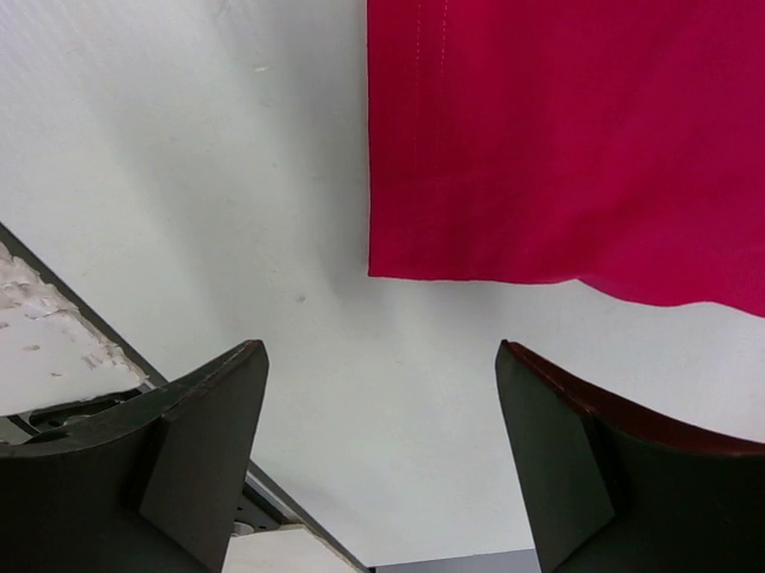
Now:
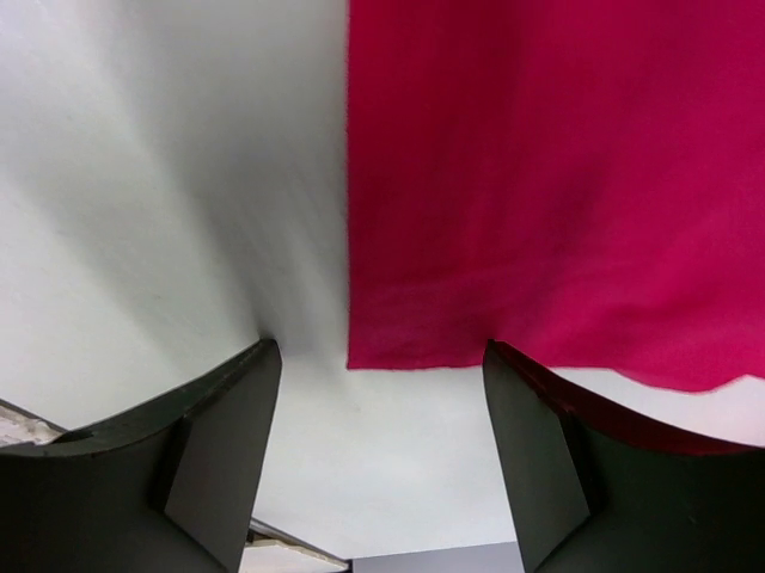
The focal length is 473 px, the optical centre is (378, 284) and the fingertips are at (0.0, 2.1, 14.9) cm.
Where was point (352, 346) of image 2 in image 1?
[372, 252]
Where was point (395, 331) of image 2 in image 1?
[405, 237]
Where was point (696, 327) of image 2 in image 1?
[644, 232]
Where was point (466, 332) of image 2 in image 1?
[462, 240]
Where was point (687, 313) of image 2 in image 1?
[633, 216]
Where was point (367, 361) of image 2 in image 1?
[384, 268]
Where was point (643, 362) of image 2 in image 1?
[607, 270]
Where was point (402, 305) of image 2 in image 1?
[409, 208]
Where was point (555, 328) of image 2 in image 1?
[531, 237]
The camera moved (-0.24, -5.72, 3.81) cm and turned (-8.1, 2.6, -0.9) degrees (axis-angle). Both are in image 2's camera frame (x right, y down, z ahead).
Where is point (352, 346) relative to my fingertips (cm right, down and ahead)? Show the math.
Same point in image 1: (372, 252)
Lens distortion: small
Without the rotation = (372, 252) rotated by (8.1, -2.6, 0.9) degrees = (351, 183)
Shift in y = 183 - 346 = -163 px
Pixels from centre = 183 - 284 = -101 px
Depth = (focal length * move down - pixels from centre * move ahead) / shift = (473 * (-5.72) - (-101) * 3.81) / (-163) = (-2705.56 - (-384.81)) / (-163) = -2320.75 / (-163) = 14.2 cm
Right of the camera = (x - centre x) * depth / focal length = (352 - 378) * 14.2 / 473 = -0.8 cm
Down from the camera = (y - centre y) * depth / focal length = (346 - 284) * 14.2 / 473 = 1.9 cm
From the fingertips = (right, down, depth) - fingertips = (-0.8, 1.9, 14.2) - (0.0, 2.1, 14.9) = (-0.8, -0.2, -0.7) cm
Would the fingertips close on that exact spot? yes
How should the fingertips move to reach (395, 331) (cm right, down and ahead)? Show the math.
Same point in image 1: (405, 237)
Lens distortion: small
Without the rotation = (405, 237) rotated by (8.1, -2.6, 0.9) degrees = (385, 168)
Shift in y = 168 - 331 = -163 px
Pixels from centre = 168 - 284 = -116 px
Depth = (focal length * move down - pixels from centre * move ahead) / shift = (473 * (-5.72) - (-116) * 3.81) / (-163) = (-2705.56 - (-441.96)) / (-163) = -2263.6 / (-163) = 13.9 cm
Right of the camera = (x - centre x) * depth / focal length = (395 - 378) * 13.9 / 473 = 0.5 cm
Down from the camera = (y - centre y) * depth / focal length = (331 - 284) * 13.9 / 473 = 1.4 cm
From the fingertips = (right, down, depth) - fingertips = (0.5, 1.4, 13.9) - (0.0, 2.1, 14.9) = (0.5, -0.7, -1.0) cm
Would the fingertips close on that exact spot? maybe
